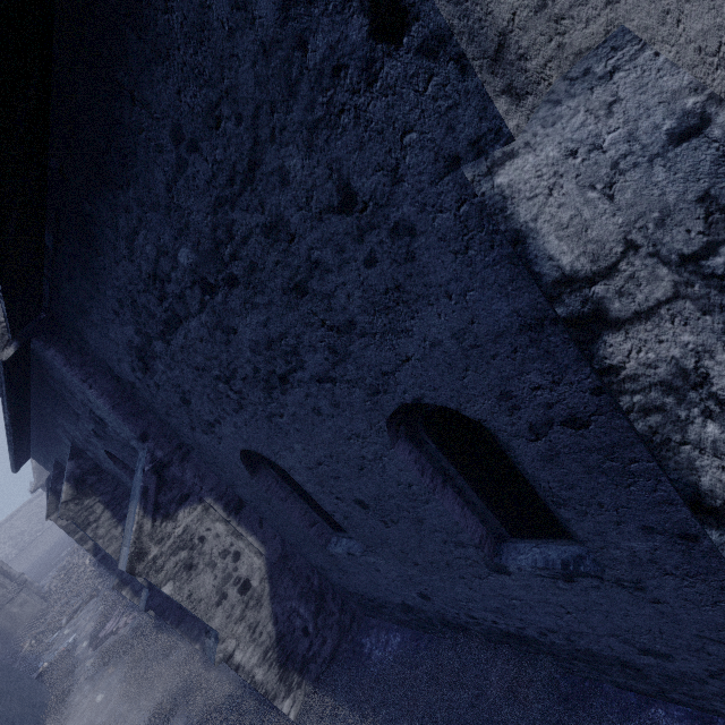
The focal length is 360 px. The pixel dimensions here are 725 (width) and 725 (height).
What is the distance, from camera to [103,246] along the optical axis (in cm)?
337

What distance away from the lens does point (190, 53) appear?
188 centimetres

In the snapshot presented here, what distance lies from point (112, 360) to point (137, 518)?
7.39 ft

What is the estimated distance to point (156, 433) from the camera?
5.57 metres

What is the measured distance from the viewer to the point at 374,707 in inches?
199

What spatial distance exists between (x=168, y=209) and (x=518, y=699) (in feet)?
20.4

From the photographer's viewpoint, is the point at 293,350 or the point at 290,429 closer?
the point at 293,350

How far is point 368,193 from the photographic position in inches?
74.3

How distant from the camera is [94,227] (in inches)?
128

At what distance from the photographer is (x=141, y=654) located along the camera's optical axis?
10.7 metres

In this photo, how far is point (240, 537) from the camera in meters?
5.94

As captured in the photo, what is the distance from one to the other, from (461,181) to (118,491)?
10056 mm

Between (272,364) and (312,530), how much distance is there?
3440 millimetres

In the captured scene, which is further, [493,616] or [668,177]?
[493,616]

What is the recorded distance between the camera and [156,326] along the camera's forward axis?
3.82m

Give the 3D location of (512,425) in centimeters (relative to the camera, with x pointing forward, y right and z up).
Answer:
(238, 98, -41)

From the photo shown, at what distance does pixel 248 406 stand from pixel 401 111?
315 cm

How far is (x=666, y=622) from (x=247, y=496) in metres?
5.19

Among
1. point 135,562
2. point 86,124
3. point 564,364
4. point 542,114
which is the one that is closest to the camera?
point 542,114

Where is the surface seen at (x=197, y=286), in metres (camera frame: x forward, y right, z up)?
(3.06, -1.39, 0.65)

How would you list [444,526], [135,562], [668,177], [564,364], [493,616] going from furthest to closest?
[135,562] → [493,616] → [444,526] → [564,364] → [668,177]

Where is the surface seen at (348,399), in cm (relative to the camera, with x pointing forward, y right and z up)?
(303, -12, -31)
